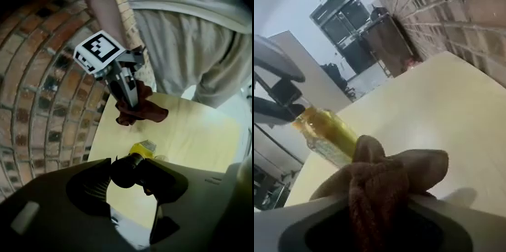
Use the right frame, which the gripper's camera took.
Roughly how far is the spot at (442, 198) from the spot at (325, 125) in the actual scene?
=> 6.8 in.
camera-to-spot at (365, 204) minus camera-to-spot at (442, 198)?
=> -2.8 in.
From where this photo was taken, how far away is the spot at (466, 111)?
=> 8.5 in.
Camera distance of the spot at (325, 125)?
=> 6.8 in.
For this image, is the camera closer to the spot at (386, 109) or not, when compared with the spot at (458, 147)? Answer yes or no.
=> No.
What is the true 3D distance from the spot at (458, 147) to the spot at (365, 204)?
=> 6.3 in.
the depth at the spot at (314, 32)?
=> 165.3 in.
